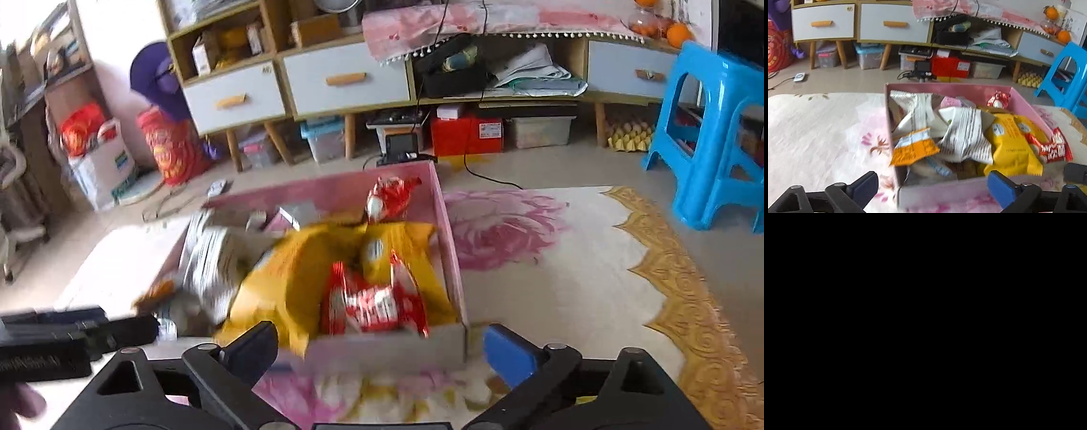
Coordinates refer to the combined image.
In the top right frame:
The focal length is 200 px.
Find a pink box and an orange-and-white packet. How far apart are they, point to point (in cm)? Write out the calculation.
Pink box: pixel (942, 190), depth ≈ 18.9 cm
Orange-and-white packet: pixel (914, 150), depth ≈ 19.6 cm
Offset in the image plane ≈ 4.8 cm
Depth offset = 19.6 − 18.9 = 0.7 cm
Distance = √(offset in the image plane² + depth offset²) = √(4.8² + 0.7²) = 4.9 cm
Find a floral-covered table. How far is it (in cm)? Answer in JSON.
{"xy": [800, 138], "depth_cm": 24.8}
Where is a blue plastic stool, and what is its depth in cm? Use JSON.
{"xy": [1075, 84], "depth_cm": 87.3}
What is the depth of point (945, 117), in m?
0.240
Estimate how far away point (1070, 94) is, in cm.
91.0
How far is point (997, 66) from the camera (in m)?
1.180
